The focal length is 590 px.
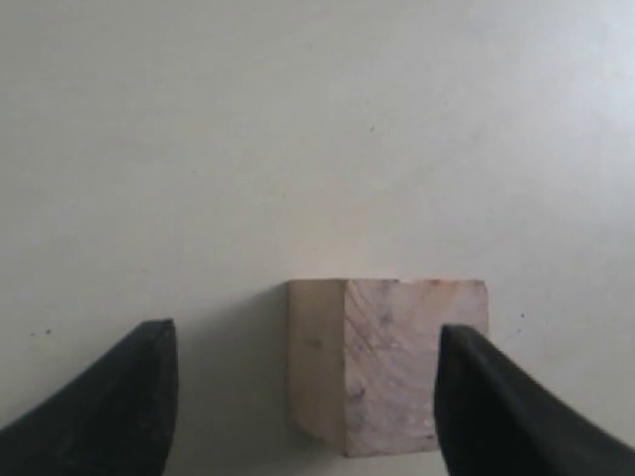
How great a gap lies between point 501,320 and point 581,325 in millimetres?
35

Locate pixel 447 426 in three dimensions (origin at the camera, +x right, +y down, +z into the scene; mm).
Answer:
(24, 35, 114)

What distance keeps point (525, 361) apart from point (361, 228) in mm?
74

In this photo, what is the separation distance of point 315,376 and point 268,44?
98mm

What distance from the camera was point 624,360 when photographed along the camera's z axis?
22.2cm

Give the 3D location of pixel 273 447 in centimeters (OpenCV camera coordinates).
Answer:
(-1.2, 5.8, 16.9)

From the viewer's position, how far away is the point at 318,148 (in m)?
0.182

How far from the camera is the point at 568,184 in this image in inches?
8.67

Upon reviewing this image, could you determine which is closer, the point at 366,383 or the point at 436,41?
the point at 366,383

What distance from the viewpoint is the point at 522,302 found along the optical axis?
0.680ft

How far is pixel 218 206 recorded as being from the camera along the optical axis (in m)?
0.168

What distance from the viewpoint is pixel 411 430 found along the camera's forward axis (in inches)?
5.61

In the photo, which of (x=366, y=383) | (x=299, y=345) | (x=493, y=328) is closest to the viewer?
(x=366, y=383)

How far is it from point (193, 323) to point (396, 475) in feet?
0.252

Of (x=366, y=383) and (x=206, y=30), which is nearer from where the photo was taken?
(x=366, y=383)

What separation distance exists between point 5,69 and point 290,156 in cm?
7.9

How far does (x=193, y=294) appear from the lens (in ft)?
0.537

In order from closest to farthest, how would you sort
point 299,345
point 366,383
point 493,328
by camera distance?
point 366,383
point 299,345
point 493,328

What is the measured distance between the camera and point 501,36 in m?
0.214

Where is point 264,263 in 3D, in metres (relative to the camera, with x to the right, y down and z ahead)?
(-0.015, 0.007, 0.172)

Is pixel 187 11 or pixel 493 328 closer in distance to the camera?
pixel 187 11

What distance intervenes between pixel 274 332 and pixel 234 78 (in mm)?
75

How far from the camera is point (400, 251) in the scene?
0.191 meters
